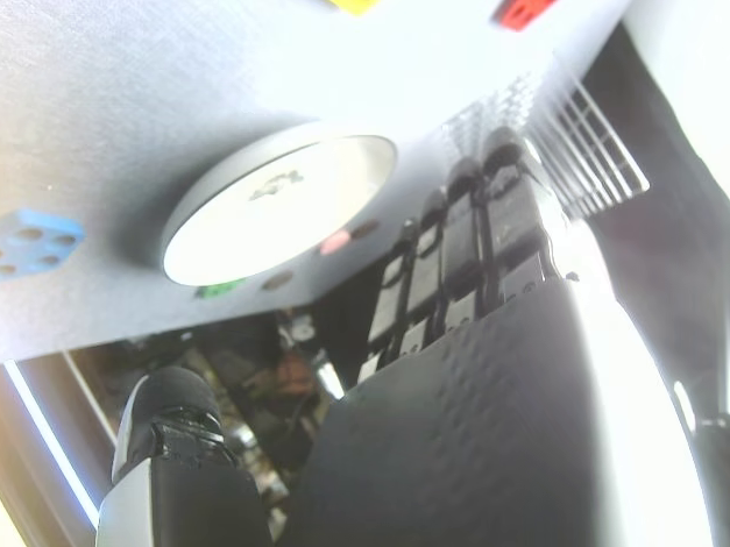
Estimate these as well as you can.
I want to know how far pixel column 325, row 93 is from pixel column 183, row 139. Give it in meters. Approx. 0.082 m.
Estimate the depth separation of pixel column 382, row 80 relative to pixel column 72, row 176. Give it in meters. Approx. 0.072 m.
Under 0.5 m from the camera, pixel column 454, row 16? Yes.
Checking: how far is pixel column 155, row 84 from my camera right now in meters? Approx. 0.160 m.
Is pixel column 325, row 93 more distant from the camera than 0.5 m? No.
